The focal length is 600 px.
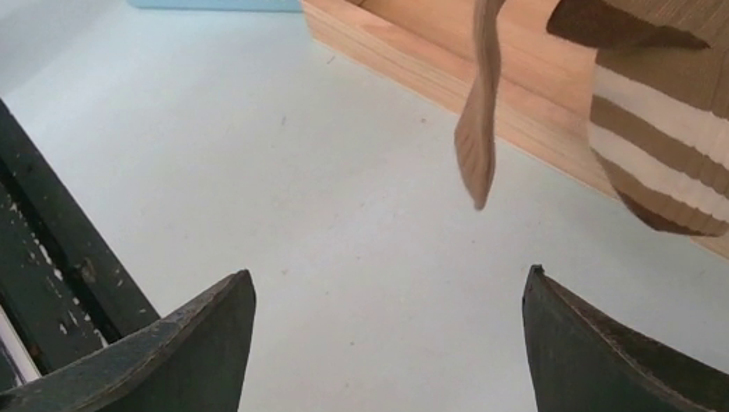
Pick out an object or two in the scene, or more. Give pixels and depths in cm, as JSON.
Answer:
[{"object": "bare table", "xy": [327, 207], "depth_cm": 46.0}]

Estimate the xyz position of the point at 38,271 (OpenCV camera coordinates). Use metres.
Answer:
(-0.253, 0.051, 0.476)

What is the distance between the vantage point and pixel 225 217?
472mm

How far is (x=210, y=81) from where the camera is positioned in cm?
53.6

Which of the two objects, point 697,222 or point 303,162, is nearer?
point 697,222

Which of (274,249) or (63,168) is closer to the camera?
(274,249)

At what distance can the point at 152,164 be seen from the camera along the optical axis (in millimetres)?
508

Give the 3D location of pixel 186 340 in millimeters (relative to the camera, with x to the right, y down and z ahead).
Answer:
(-29, 22, 101)

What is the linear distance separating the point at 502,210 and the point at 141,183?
11.43 inches

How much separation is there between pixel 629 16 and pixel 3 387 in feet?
1.502

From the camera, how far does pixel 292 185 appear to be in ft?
1.555

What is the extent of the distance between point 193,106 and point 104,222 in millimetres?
122

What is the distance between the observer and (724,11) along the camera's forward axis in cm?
18.5

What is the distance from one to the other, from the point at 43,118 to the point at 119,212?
0.138 m

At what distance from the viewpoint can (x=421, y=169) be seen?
0.460 meters

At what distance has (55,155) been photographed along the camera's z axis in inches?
20.89

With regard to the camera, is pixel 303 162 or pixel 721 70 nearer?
pixel 721 70

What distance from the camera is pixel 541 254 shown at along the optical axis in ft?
1.356
